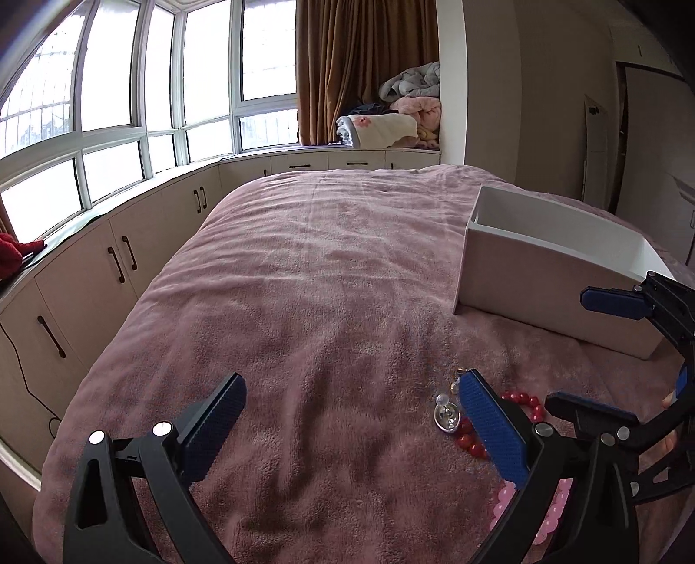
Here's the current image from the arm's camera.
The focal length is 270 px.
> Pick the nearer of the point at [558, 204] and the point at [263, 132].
The point at [558, 204]
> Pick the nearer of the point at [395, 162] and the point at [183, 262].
The point at [183, 262]
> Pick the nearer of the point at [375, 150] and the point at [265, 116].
The point at [375, 150]
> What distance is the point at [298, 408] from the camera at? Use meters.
Approximately 0.17 m
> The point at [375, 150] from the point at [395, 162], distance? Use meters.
Approximately 0.16 m
